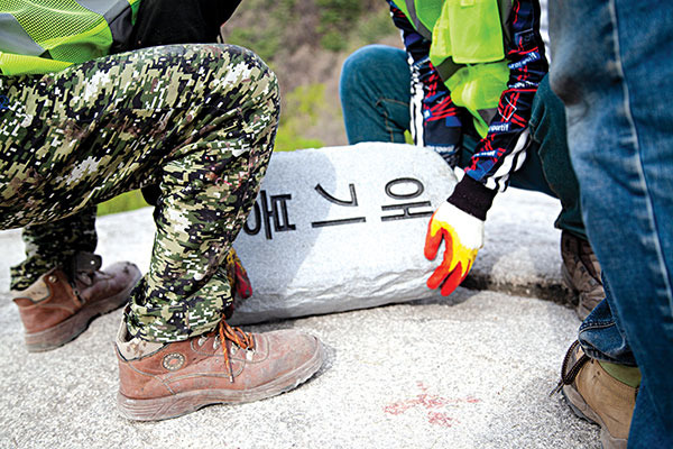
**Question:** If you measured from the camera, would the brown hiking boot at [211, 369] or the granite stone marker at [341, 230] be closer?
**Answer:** Going with the brown hiking boot.

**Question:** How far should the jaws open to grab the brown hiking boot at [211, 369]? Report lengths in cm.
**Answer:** Around 10 cm, I'd say.

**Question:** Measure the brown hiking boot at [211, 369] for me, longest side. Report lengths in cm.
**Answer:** 29 cm end to end.

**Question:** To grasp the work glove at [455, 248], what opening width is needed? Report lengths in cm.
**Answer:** 9 cm wide.

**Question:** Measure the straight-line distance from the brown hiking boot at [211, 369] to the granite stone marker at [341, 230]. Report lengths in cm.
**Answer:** Somewhere around 37 cm.

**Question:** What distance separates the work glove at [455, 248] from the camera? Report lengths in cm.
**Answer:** I'd say 126 cm.

